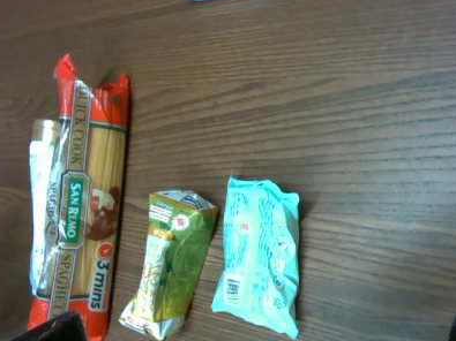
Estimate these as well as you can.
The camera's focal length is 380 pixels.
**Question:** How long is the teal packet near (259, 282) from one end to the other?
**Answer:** 4.8 inches

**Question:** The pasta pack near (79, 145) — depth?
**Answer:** 14.9 inches

